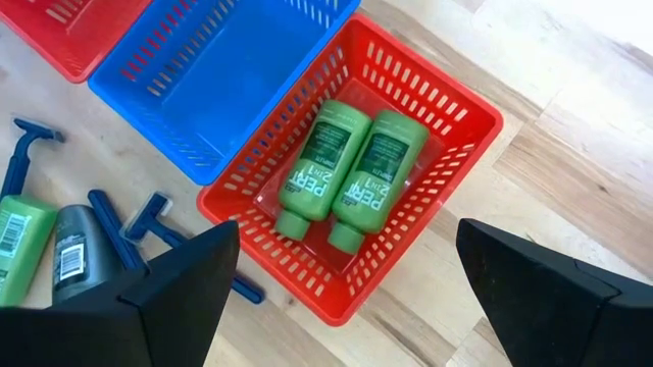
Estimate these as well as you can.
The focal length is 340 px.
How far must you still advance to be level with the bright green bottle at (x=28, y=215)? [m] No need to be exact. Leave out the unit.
0.12
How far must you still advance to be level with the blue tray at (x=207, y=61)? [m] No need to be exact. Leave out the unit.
0.18
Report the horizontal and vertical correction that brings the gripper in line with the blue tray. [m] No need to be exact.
0.10 left, then 0.05 up
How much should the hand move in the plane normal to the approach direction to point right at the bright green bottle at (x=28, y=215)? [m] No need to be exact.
0.23 left, then 0.05 down
